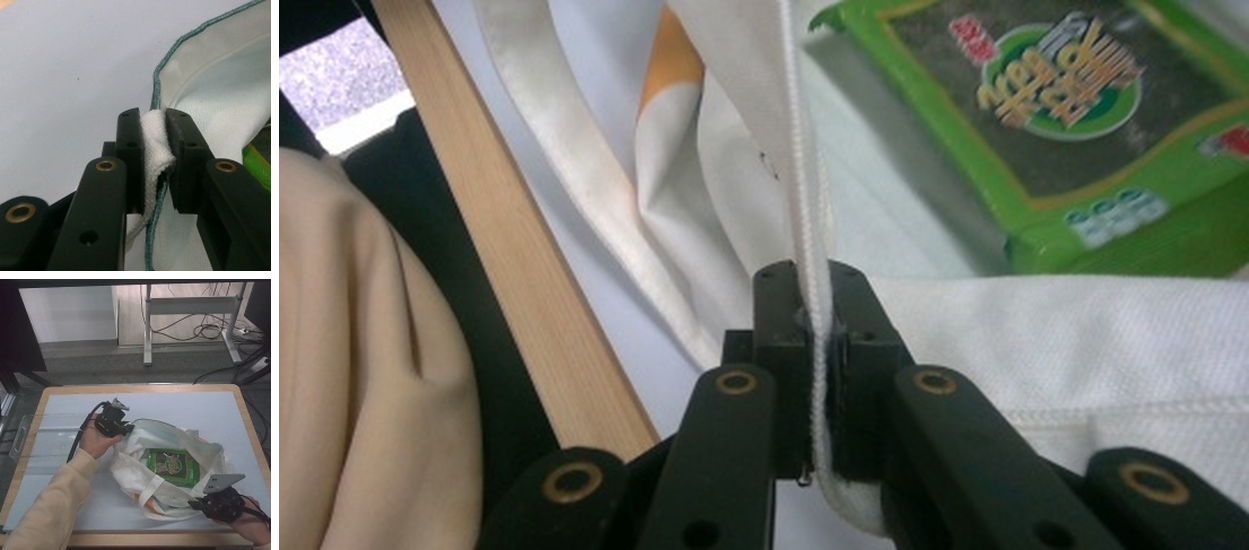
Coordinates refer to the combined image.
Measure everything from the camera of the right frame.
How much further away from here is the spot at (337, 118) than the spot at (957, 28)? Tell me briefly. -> By about 36.7 inches.
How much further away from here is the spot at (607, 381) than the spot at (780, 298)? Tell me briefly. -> By about 3.4 inches.
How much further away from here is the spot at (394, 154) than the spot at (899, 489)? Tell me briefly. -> By about 9.9 inches.
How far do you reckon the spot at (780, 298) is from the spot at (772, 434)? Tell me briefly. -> That's roughly 1.3 inches.
